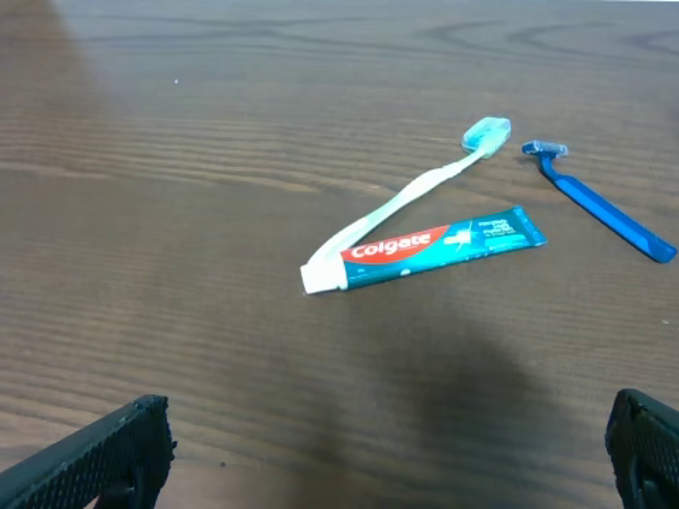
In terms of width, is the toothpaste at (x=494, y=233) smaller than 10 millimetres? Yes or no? No
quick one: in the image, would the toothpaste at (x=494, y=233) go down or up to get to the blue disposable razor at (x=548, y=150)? Up
